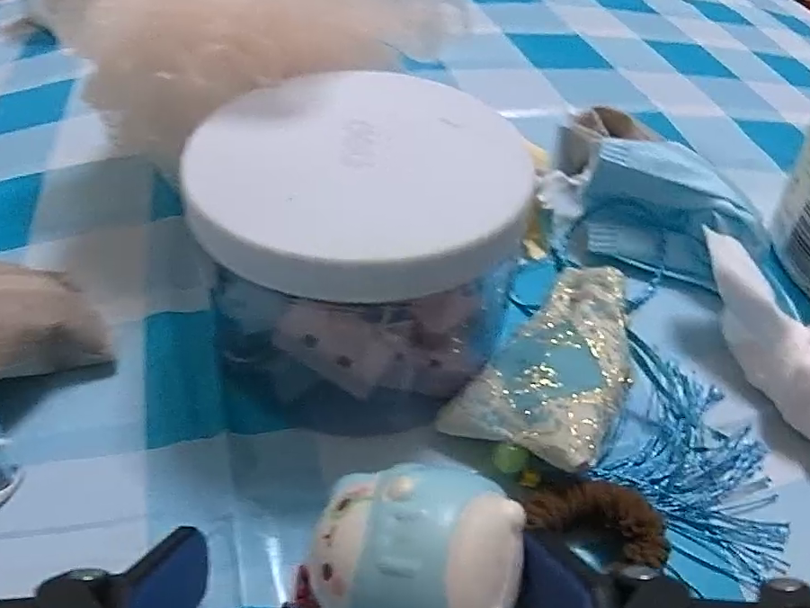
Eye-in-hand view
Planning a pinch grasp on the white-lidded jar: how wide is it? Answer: 75 mm
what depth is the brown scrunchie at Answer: 169 mm
